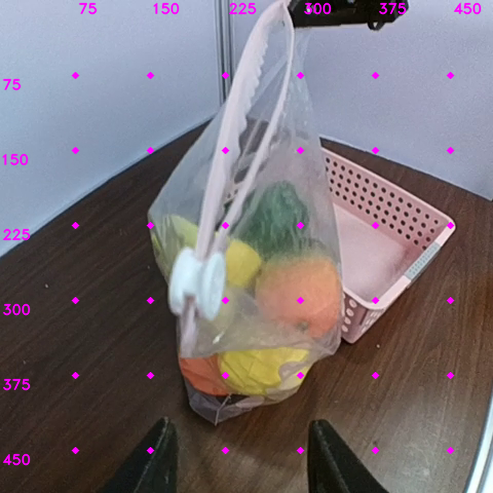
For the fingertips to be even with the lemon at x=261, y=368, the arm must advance one hundred eighteen millimetres.
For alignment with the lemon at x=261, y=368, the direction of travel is right.
